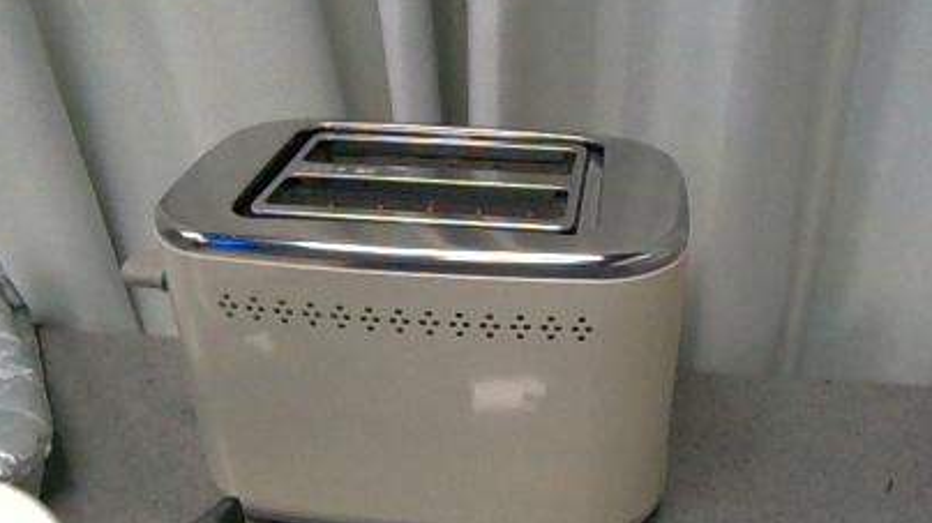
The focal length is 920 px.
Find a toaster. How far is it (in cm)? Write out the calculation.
Position in the image: (427, 332)
Endpoints: (178, 324), (676, 346)
Size in pixels = sqrt((676 - 178)^2 + (346 - 324)^2) = 498 px
Physical size ≈ 23.2 cm
Depth = focal length * physical size / size in pixels = 920 * 23.2 / 498 = 42.9 cm
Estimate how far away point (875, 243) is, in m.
0.606
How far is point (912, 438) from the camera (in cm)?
57.0
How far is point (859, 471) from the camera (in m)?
0.543
